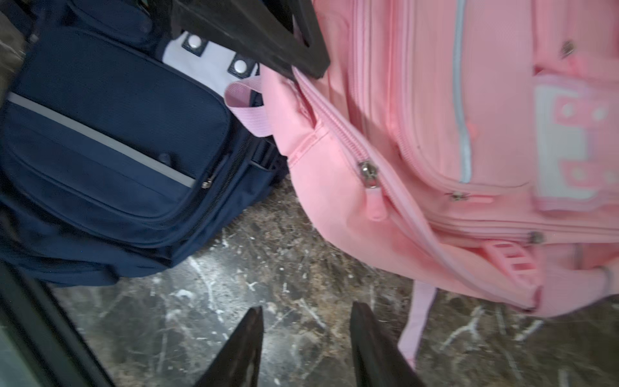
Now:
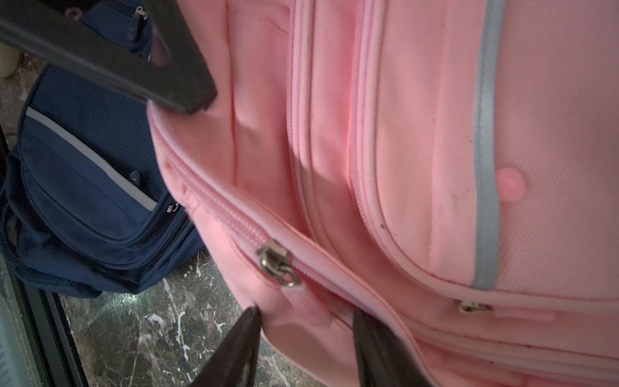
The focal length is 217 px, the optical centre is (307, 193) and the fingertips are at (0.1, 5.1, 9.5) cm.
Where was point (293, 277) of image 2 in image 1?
[376, 182]
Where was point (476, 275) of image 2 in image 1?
[462, 175]
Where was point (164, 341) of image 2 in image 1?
[195, 311]
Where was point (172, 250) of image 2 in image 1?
[207, 222]
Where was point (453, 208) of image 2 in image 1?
[448, 139]
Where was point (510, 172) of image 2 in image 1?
[471, 123]
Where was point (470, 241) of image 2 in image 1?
[458, 157]
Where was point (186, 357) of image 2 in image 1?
[221, 320]
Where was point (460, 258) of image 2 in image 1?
[454, 166]
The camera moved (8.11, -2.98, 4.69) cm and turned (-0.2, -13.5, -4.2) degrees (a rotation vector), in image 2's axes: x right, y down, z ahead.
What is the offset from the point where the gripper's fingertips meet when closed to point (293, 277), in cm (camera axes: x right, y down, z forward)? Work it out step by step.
In image 1: (376, 182)
Lens distortion: small
With the camera's turn undone = (376, 182) rotated by (0.2, 13.5, 4.2) degrees = (439, 188)
Disparity in x = 439 - 293 = 146 px
Pixels from centre = 439 - 307 = 132 px
Depth = (focal length × move right - pixels from centre × move ahead) / disparity = (217 × 8.11 - 132 × 4.69) / 146 = (1759.87 - 619.08) / 146 = 1140.79 / 146 = 7.8 cm
Right of the camera ≈ -0.5 cm
Down from the camera ≈ 2.8 cm
Offset = (right, down, depth) - fingertips = (-0.5, 2.8, 7.8) - (0.1, 5.1, 9.5) = (-0.6, -2.3, -1.7) cm
Would the fingertips close on that exact spot? no
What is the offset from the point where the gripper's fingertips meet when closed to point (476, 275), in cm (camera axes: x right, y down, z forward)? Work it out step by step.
In image 1: (462, 175)
Lens distortion: small, but non-square pixels can throw off triangulation
Depth by eye ≈ 8.7 cm
Right of the camera ≈ 6.8 cm
Down from the camera ≈ 3.1 cm
Offset = (right, down, depth) - fingertips = (6.8, 3.1, 8.7) - (0.1, 5.1, 9.5) = (6.7, -2.0, -0.8) cm
Would the fingertips close on that exact spot? no
